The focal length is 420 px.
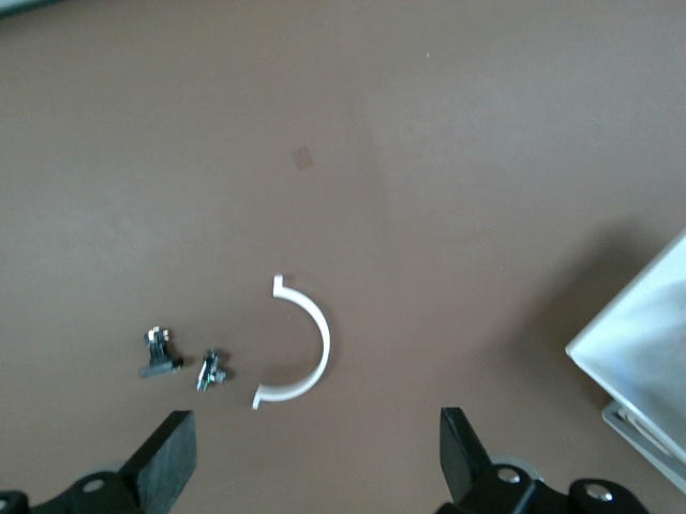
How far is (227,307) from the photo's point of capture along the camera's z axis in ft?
1.95

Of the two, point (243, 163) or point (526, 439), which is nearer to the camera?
point (243, 163)

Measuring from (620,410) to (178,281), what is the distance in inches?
25.68

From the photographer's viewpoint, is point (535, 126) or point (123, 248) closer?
point (535, 126)

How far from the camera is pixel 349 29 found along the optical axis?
1.778ft

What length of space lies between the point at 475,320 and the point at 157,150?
50.4 cm

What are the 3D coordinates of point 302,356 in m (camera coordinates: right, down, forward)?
(-0.063, 0.137, 0.602)

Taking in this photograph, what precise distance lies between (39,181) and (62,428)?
0.37 meters

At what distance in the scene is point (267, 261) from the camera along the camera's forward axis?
0.58 m

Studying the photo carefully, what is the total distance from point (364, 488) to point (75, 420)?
45.1cm

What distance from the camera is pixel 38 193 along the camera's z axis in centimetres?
58.1

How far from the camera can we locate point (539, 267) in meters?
0.58

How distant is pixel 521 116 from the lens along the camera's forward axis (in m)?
0.55

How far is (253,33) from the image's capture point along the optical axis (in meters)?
0.55

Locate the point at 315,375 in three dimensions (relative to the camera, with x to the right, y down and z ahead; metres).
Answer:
(-0.044, 0.163, 0.596)

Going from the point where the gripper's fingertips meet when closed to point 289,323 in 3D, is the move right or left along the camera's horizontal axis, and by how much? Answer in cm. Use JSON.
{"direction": "left", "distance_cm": 7.0}

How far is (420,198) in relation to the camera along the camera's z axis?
0.57 metres

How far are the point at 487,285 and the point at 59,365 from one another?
63.7 cm

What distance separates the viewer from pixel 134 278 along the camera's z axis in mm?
593

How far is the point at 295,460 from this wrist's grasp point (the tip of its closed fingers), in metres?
0.52

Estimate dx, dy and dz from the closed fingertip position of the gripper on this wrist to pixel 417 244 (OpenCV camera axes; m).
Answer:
(0.109, -0.086, 0.413)

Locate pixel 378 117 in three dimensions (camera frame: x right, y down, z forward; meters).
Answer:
(0.044, -0.194, 0.556)

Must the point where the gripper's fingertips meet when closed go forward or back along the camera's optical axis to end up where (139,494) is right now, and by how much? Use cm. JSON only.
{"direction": "back", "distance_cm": 5.2}

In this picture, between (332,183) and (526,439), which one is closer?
(332,183)

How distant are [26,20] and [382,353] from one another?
66.0 centimetres
